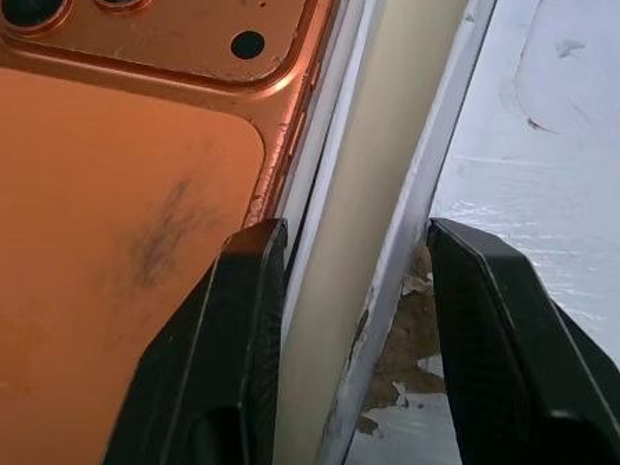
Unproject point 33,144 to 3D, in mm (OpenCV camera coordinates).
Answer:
(-54, -17, 106)

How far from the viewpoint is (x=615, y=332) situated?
0.328ft

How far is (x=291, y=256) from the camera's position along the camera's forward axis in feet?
0.34

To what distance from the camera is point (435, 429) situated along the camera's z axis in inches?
3.79

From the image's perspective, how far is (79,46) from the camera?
0.367 feet

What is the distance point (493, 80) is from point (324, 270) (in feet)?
0.18

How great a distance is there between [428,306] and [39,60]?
9.3 centimetres

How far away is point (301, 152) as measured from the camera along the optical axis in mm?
106

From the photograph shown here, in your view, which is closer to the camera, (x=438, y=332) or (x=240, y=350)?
(x=240, y=350)

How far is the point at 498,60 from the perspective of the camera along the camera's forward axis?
0.384 feet

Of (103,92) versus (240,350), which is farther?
(103,92)

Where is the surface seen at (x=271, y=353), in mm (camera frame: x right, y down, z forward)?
(-5, 17, 77)

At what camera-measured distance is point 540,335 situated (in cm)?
6.4

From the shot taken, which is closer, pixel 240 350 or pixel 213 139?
pixel 240 350

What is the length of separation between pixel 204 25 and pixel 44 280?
0.06m

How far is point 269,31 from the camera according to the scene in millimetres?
109

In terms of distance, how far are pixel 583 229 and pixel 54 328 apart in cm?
10.0

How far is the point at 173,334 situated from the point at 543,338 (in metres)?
0.04

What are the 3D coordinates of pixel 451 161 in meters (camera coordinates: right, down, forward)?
(0.029, -0.015, 0.112)

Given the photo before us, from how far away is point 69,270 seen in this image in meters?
0.10
